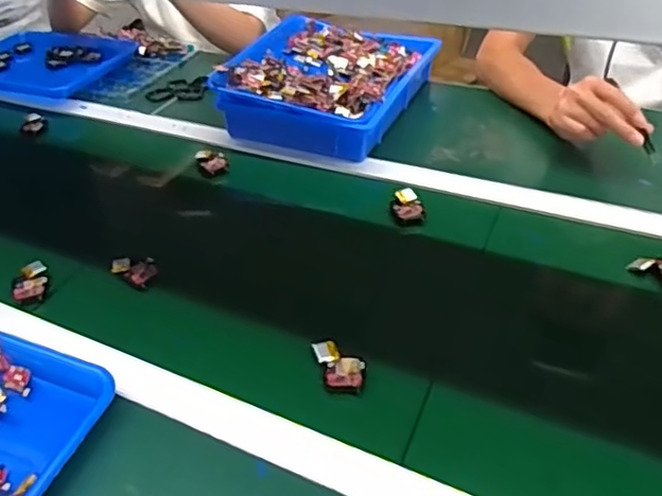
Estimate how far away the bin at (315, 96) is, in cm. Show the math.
Edge pixels: (215, 71), (408, 107)
Physical size ≈ 31.5 cm
Apparent size = √((408 - 215)² + (107 - 71)²) = 196 px
Focal length ≈ 640 px
Distance = focal length × physical size / apparent size = 640 × 31.5 / 196 = 102.9 cm
